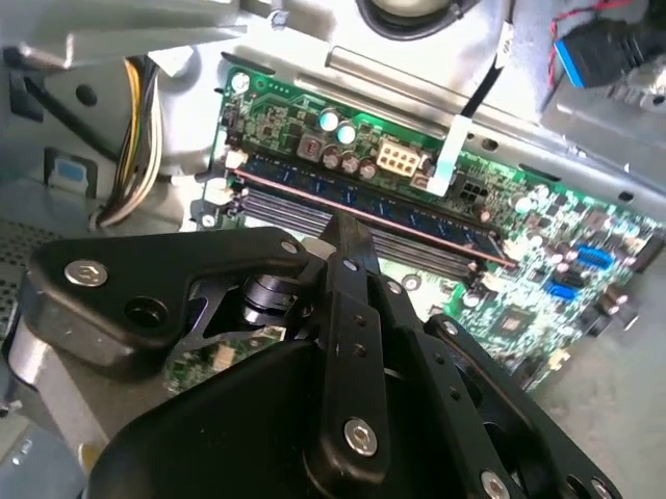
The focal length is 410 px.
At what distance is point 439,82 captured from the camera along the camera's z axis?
20.0 cm

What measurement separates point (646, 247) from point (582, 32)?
0.137 metres

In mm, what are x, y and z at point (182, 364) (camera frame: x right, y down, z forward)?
(-99, 76, 271)

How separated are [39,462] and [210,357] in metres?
0.137

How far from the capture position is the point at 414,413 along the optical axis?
81 millimetres

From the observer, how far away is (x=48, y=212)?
0.660 feet

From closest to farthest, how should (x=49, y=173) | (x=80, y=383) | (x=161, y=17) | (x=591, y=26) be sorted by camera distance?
(x=80, y=383) → (x=161, y=17) → (x=591, y=26) → (x=49, y=173)

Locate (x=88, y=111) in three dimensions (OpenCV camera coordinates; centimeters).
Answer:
(-12.0, -6.8, 20.1)

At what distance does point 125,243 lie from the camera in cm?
8.0

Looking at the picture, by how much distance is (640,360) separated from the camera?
8.74 inches

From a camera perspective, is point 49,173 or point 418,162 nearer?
point 418,162

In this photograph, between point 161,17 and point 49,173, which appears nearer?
point 161,17

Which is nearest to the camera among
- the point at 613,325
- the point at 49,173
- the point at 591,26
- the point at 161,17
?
the point at 161,17

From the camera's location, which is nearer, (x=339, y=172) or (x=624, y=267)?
(x=339, y=172)

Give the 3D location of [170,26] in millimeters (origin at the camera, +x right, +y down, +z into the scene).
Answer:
(-39, -53, 98)

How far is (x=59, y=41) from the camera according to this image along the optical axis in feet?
0.195

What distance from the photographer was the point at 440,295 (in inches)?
9.60

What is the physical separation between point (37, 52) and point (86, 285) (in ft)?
0.115

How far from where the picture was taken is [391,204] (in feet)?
0.658

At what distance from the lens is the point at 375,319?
9.6 cm

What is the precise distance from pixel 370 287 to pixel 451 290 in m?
0.133

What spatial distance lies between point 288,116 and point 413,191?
7.2 cm
